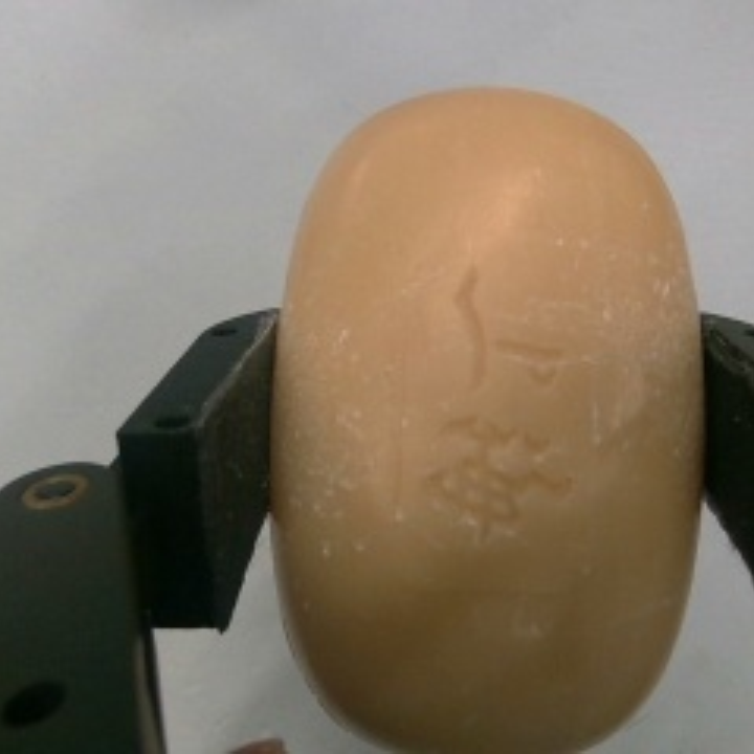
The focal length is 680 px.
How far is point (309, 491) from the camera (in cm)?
8.6
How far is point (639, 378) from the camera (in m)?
0.086
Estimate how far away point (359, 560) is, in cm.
8.2
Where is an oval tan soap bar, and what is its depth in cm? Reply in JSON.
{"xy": [488, 384], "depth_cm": 8.1}
